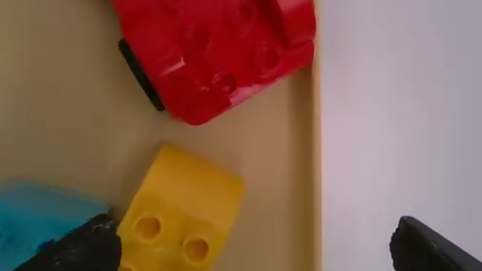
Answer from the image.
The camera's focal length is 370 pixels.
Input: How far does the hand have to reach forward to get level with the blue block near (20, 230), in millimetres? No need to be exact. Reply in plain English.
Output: Projected onto the approach axis, the distance from the fingertips to the blue block near (20, 230) comes to 9 millimeters.
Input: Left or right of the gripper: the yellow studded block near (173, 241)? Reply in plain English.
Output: With respect to the fingers, the yellow studded block near (173, 241) is located on the left.
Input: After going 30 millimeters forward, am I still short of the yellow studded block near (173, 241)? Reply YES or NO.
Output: NO
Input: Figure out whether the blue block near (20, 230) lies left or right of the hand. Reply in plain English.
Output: With the gripper as reference, the blue block near (20, 230) sits to the left.
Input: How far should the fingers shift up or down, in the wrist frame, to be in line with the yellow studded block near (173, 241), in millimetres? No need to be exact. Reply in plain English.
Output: According to the wrist camera, the yellow studded block near (173, 241) sits relative to the claw's center line at 17 millimeters down.
